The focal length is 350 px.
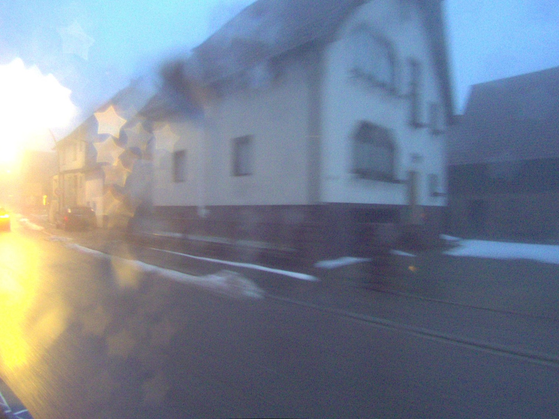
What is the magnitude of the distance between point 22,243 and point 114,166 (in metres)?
6.49

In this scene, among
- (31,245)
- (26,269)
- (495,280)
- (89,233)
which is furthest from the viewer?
(89,233)

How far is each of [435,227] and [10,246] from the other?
17.7 meters

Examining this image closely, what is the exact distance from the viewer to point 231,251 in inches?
355

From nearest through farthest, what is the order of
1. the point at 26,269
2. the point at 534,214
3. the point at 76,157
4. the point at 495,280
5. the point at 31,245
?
1. the point at 495,280
2. the point at 26,269
3. the point at 31,245
4. the point at 534,214
5. the point at 76,157

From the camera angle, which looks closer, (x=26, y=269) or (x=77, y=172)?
(x=26, y=269)

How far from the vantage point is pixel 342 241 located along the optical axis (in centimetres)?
956

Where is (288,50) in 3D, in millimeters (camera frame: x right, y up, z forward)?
(25, 456, 1025)

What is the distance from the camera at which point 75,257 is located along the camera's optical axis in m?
11.2

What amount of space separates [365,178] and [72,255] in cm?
993

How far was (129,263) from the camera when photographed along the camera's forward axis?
31.5 feet

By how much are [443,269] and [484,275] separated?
900mm

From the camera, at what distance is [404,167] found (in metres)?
12.6

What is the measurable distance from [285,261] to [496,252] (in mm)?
7831

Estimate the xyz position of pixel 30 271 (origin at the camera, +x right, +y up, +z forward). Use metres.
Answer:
(-6.30, -1.53, 8.64)

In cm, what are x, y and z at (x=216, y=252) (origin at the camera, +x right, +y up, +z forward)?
(-171, -115, 944)

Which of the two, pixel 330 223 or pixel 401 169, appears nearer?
pixel 330 223

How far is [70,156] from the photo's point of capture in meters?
28.2

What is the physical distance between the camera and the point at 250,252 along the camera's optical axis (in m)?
8.50

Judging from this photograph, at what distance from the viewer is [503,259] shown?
10.4 m

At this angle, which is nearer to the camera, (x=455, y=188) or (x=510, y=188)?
(x=510, y=188)

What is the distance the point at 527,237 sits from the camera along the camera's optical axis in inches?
641

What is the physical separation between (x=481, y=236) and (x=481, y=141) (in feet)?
15.6
